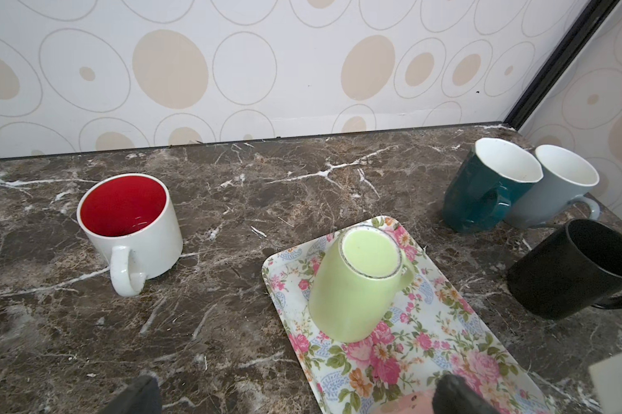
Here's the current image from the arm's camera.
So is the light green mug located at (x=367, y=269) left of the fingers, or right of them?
Right for the light green mug located at (x=367, y=269).
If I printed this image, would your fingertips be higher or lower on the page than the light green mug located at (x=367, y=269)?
The fingertips are lower in the image.
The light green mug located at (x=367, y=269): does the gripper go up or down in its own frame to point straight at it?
The gripper should go down.
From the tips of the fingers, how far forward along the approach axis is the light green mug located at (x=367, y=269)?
Around 138 mm to go.
